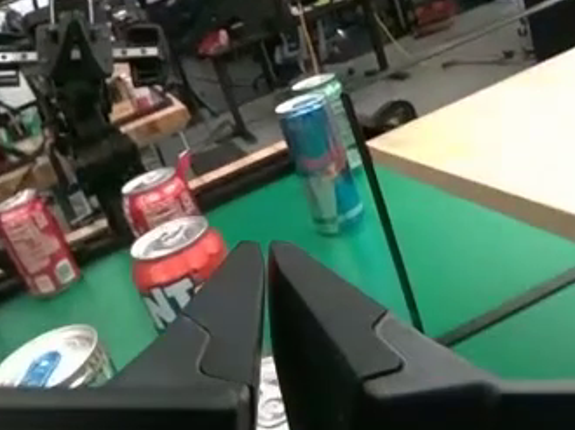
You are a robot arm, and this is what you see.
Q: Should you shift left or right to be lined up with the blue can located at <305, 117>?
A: right
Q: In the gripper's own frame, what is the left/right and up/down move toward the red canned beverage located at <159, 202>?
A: 6.5 cm left and 14.7 cm down
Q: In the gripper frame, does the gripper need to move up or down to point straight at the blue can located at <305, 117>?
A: down
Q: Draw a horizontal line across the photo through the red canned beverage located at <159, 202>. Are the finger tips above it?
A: no
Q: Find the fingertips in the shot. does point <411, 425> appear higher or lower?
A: lower
